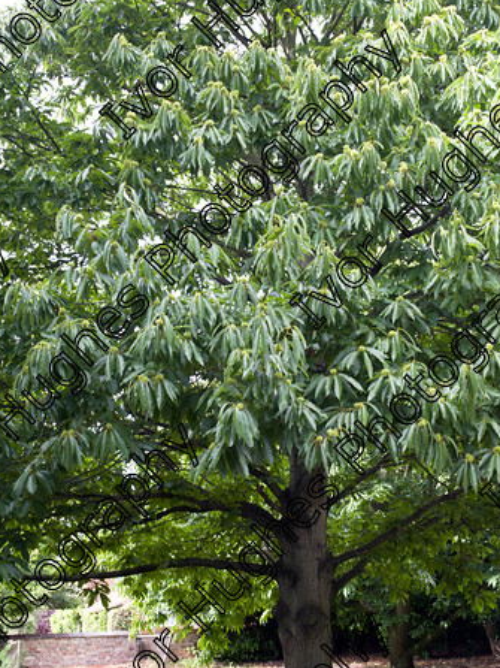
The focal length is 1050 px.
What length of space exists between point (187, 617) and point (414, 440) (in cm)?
730

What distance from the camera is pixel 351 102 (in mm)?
8865

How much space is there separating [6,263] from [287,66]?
131 inches

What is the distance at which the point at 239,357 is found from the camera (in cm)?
729

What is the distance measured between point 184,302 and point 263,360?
2.79ft

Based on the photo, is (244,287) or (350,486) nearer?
(244,287)

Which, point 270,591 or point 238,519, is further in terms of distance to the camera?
point 270,591

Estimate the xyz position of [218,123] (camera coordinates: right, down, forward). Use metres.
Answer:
(-0.27, -1.84, 9.25)

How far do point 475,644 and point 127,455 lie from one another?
73.1 feet

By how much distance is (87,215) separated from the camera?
987 cm

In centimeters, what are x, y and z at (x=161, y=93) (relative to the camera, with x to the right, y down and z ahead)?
(-80, -219, 970)

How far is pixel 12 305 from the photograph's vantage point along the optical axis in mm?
8443

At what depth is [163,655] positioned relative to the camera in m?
29.2

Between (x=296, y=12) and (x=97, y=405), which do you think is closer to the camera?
(x=97, y=405)

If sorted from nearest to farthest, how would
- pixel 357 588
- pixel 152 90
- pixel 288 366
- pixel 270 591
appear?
pixel 288 366
pixel 152 90
pixel 270 591
pixel 357 588

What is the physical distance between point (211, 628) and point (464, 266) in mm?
7882

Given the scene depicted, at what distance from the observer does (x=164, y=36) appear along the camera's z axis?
10.2 meters

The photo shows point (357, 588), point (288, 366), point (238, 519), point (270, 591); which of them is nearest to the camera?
point (288, 366)

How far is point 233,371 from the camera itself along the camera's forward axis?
299 inches

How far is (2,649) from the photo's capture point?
101 feet

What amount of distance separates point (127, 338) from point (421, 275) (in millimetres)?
2496

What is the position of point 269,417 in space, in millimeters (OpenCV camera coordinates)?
(142, 605, 7575)

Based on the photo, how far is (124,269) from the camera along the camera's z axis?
8.33 metres
